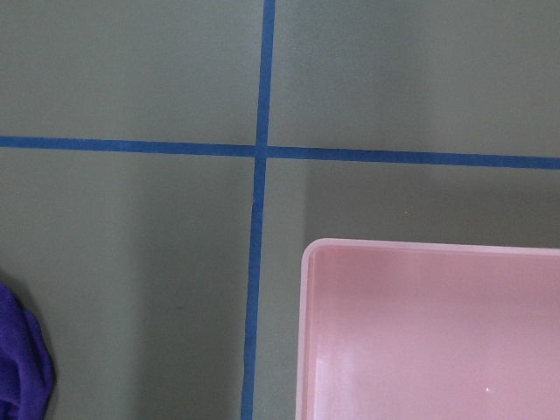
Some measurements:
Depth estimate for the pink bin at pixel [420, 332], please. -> roughly 33.8 cm
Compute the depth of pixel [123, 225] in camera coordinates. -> roughly 35.8 cm
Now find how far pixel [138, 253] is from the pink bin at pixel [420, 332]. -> roughly 25.1 cm
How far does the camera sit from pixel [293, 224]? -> roughly 35.1 cm
